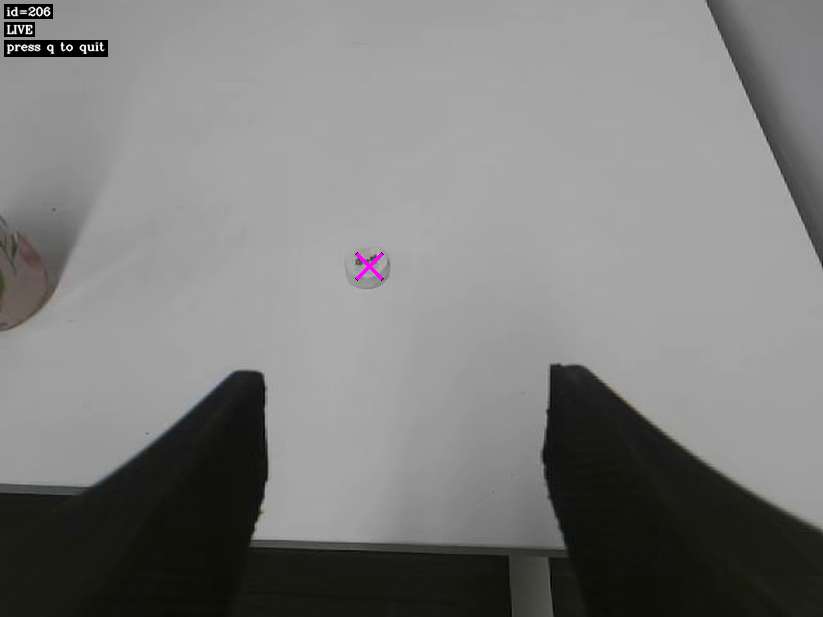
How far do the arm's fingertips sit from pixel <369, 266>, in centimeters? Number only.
30.1
